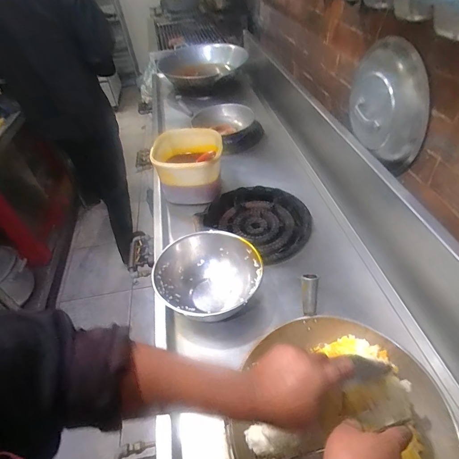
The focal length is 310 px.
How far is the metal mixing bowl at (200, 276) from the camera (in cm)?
77.7
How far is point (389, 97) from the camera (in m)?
0.77
